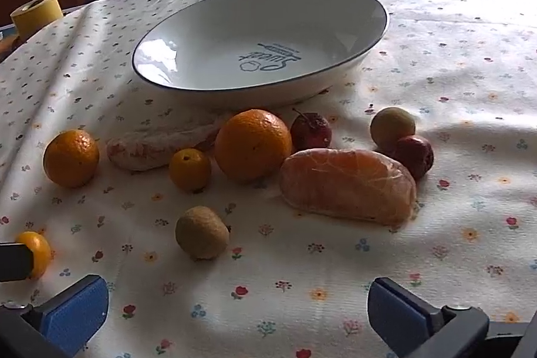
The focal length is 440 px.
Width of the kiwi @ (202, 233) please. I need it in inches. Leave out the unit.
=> 1
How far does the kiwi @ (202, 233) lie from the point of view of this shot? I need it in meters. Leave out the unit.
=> 0.21
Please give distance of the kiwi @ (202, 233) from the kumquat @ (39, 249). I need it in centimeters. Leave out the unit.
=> 10
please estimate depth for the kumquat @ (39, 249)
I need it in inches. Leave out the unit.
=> 9
